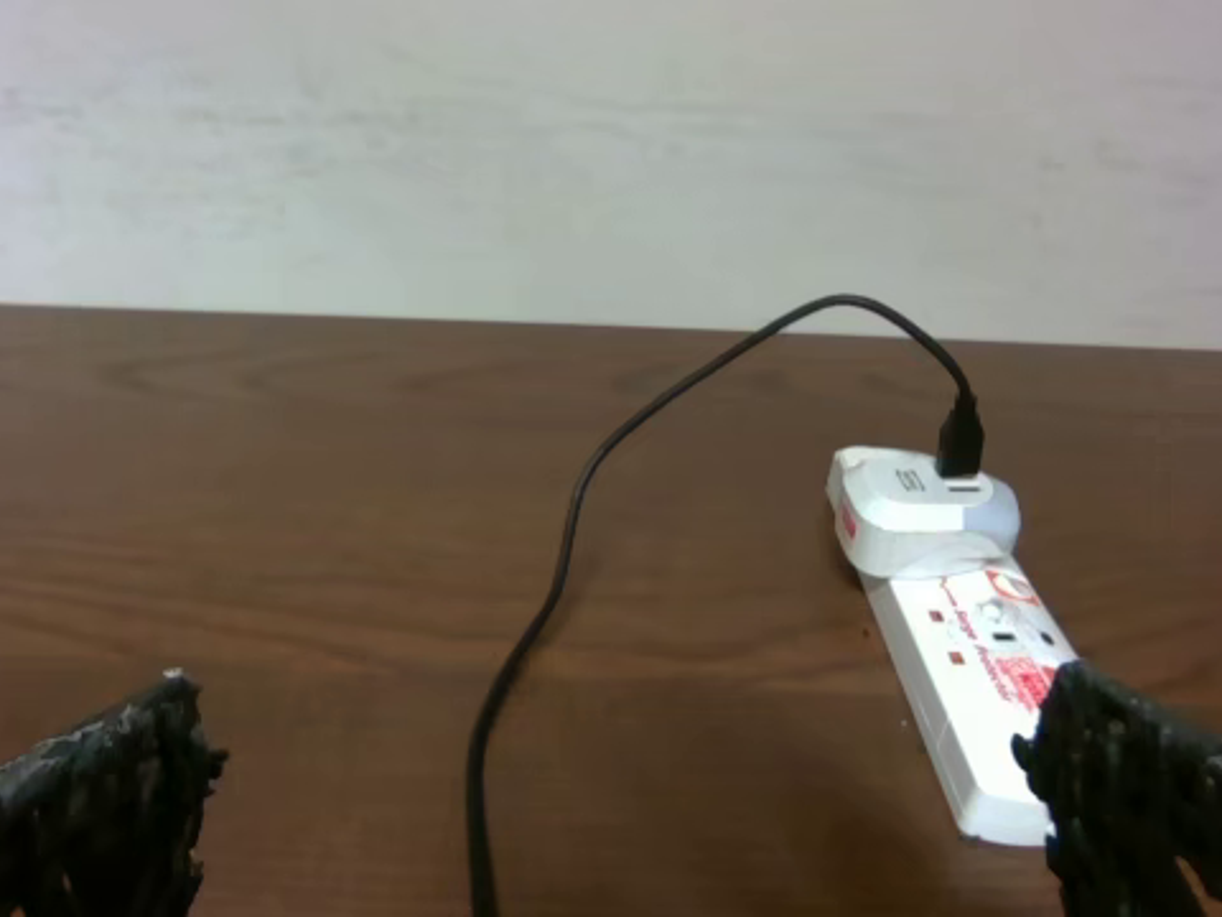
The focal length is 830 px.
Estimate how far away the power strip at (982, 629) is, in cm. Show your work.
Actual span ≈ 6.1 cm
Opposite edges: (894, 667), (1042, 605)
Span in pixels = sqrt((1042 - 894)^2 + (667 - 605)^2) = 160 px
Distance from the camera = focal length * actual span / span in pixels = 830 * 6.1 / 160 = 31.6 cm
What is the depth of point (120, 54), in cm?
51.6
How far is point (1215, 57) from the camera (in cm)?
51.2
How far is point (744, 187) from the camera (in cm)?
56.2
